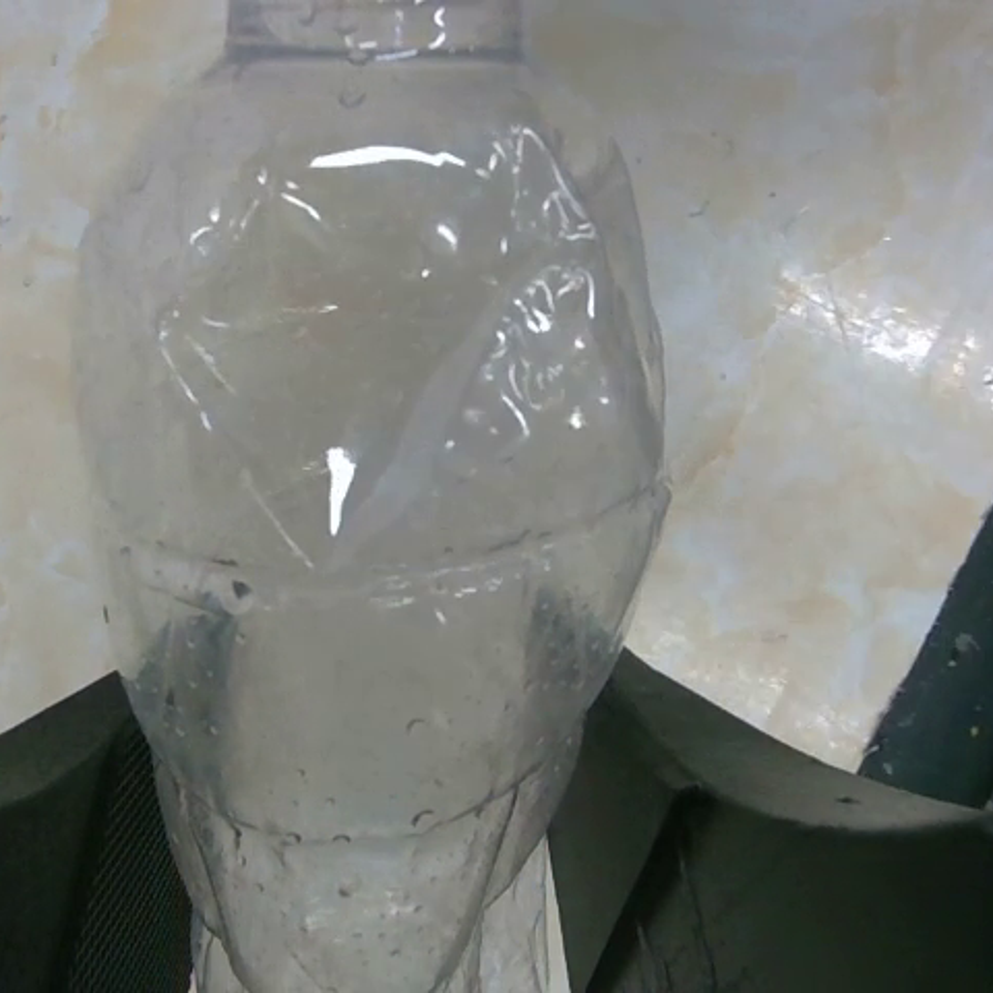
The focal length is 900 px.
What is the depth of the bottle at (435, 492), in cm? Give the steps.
True size ~ 15.2 cm
Opposite edges: (99, 507), (663, 482)
Apparent size = sqrt((663 - 99)**2 + (507 - 482)**2) = 565 px
Distance = focal length * true size / apparent size = 900 * 15.2 / 565 = 24.2 cm
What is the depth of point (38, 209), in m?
0.246
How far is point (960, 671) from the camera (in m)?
0.216
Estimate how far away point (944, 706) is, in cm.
21.6
